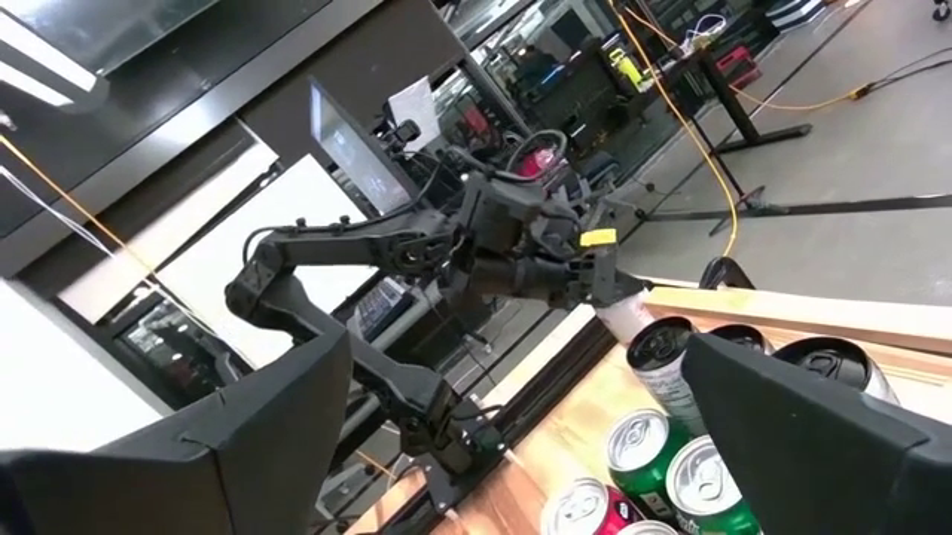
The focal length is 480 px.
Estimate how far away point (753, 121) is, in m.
3.327
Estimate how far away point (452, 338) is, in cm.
334.7
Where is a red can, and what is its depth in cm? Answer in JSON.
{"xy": [589, 510], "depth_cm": 31.7}
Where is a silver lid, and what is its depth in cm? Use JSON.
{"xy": [640, 431], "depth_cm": 34.3}
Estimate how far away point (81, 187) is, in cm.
284.6
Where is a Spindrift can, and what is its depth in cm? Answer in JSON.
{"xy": [827, 355], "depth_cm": 24.6}
